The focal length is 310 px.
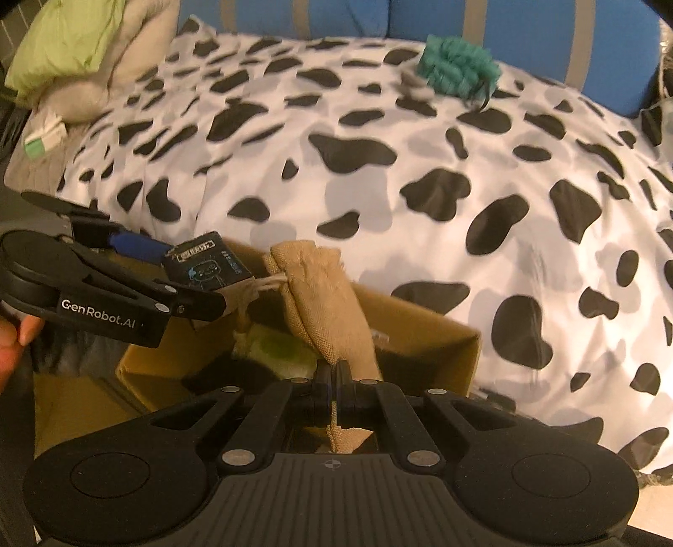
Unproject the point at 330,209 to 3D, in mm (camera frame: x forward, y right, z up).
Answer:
(296, -2, 80)

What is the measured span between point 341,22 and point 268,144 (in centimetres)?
46.4

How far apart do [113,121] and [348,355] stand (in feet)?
2.280

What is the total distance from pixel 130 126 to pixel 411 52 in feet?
1.848

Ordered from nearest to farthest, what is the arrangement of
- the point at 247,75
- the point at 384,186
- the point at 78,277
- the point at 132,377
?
1. the point at 78,277
2. the point at 132,377
3. the point at 384,186
4. the point at 247,75

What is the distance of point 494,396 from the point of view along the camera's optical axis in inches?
10.74

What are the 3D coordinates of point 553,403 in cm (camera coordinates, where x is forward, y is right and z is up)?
(24.2, 21.9, -10.9)

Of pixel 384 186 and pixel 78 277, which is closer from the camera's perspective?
pixel 78 277

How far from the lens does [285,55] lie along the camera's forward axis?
552mm

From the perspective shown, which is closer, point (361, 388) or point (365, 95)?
point (361, 388)

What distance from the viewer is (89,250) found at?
0.121 meters

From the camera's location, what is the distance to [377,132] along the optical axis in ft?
1.142

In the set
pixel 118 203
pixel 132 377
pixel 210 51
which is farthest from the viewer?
pixel 210 51

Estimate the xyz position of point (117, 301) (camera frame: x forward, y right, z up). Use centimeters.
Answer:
(10.5, -8.6, -0.3)

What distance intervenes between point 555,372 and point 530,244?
12.0 cm

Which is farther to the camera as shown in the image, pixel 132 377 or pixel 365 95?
pixel 365 95

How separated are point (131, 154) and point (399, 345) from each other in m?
0.500

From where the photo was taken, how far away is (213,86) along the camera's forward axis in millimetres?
477

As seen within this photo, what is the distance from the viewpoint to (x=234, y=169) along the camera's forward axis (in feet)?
1.068

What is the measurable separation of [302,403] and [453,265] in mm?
205

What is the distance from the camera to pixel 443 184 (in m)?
0.290

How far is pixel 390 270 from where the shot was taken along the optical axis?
266mm

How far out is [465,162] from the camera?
30.4 centimetres
